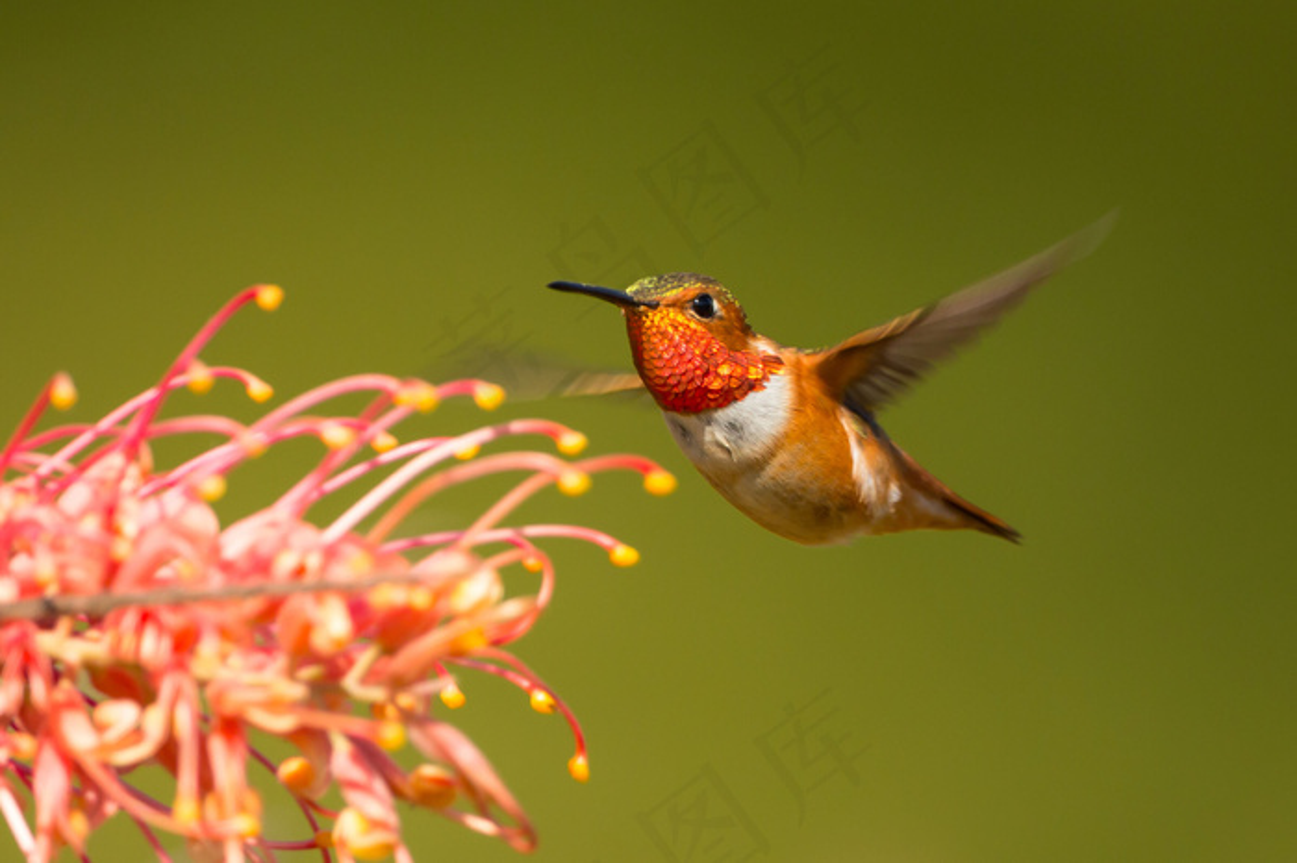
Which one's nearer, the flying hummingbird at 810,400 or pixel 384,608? pixel 384,608
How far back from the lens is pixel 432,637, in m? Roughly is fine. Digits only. 0.21
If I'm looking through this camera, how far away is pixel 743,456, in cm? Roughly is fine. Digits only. 30
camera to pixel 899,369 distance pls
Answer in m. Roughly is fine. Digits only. 0.31
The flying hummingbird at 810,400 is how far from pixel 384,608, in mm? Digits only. 115
